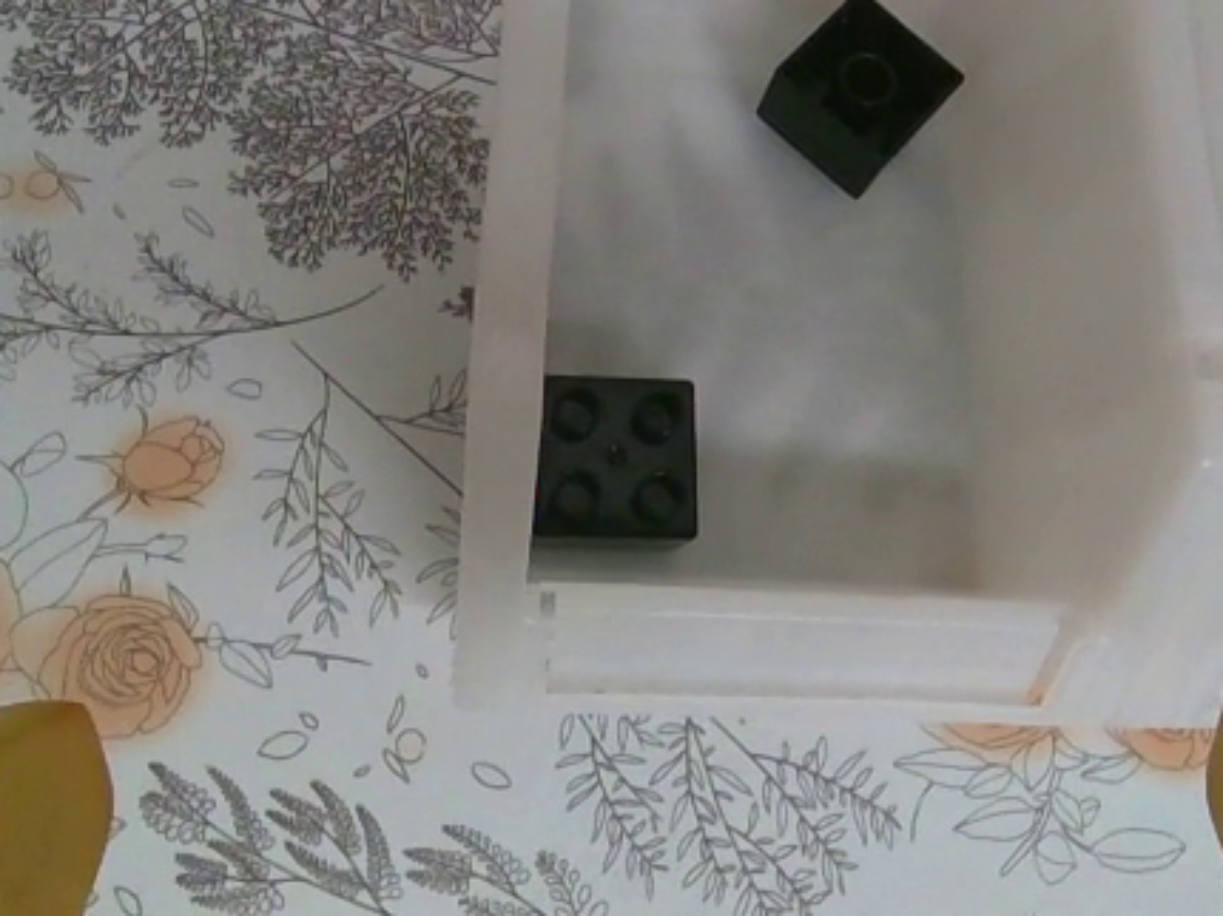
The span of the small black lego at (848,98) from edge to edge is 36 mm.
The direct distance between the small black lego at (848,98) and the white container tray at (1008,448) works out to 83 mm.
